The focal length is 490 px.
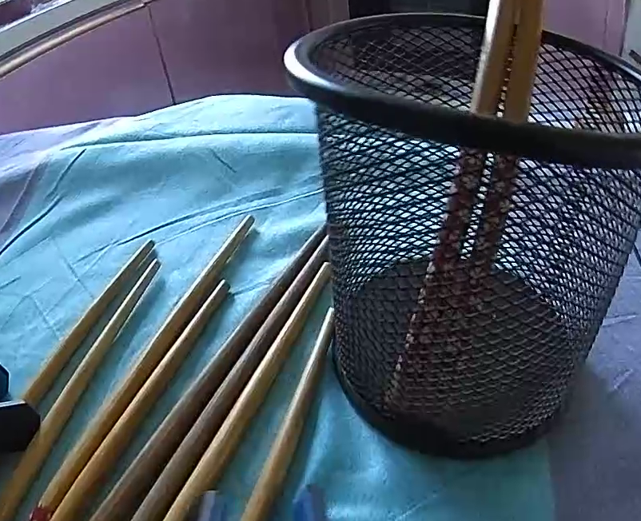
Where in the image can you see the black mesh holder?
(479,232)

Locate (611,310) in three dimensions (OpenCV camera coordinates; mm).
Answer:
(113, 12, 166)

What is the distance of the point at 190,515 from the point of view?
110 mm

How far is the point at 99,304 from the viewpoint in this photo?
6.94 inches

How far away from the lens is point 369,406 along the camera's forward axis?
0.134 m

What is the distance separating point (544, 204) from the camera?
80mm

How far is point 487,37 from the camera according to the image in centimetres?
11.6

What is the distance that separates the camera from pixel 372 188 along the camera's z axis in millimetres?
94

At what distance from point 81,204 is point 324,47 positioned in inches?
7.28

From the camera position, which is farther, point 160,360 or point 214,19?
point 214,19

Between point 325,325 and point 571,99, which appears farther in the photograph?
point 325,325

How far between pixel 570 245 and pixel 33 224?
0.253 meters

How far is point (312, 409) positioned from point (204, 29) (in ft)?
4.214

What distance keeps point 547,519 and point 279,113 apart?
0.248m

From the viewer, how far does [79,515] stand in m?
0.111

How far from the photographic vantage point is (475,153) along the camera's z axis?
76 mm

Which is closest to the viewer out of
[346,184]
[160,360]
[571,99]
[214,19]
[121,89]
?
[346,184]

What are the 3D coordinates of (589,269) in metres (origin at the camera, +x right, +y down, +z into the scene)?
(0.054, -0.001, 0.089)
